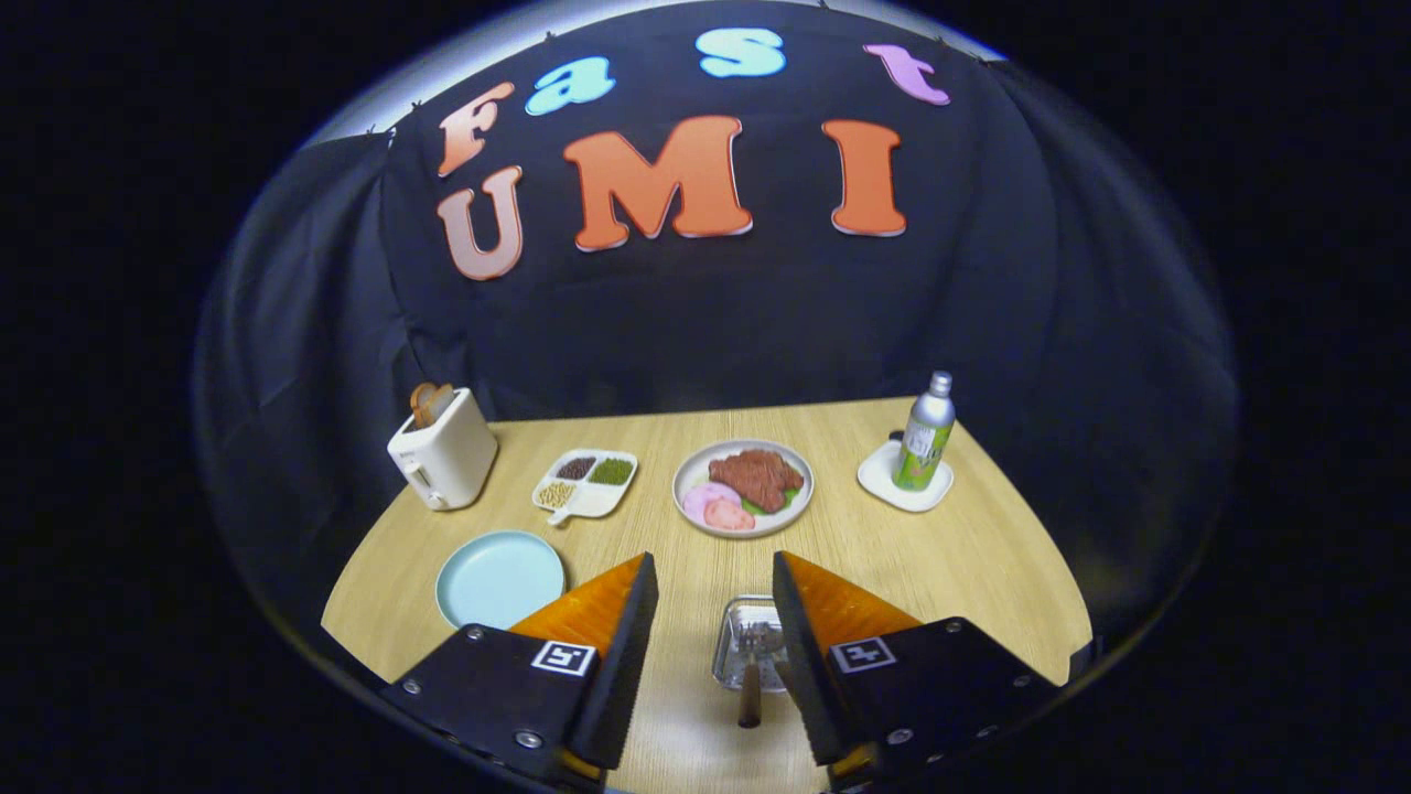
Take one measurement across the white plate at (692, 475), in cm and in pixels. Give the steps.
Physical size ≈ 21.0 cm
Edges: (672, 488), (812, 488)
Apparent size = 812 - 672 = 140 px
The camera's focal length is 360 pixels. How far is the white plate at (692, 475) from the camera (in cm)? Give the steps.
Distance = focal length · physical size / apparent size = 360 · 21.0 / 140 = 54.0 cm
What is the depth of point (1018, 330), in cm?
63.3
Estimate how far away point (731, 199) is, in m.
0.565
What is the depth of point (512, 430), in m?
0.803
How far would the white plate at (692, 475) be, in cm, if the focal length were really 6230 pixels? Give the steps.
Distance = focal length · physical size / apparent size = 6230 · 21.0 / 140 = 934.5 cm
